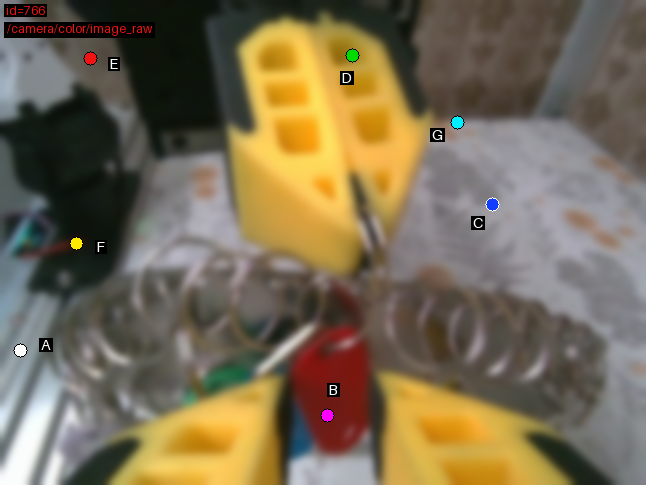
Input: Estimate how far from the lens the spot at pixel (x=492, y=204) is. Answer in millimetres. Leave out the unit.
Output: 519
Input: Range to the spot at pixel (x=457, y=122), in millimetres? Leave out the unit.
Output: 686
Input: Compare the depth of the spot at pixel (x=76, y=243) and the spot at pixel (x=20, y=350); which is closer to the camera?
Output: spot at pixel (x=20, y=350)
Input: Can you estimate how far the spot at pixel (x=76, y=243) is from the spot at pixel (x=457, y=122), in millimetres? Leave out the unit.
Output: 602
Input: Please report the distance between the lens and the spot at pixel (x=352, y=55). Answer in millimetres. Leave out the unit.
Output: 107
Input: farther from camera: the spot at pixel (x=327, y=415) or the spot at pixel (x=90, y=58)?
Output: spot at pixel (x=90, y=58)
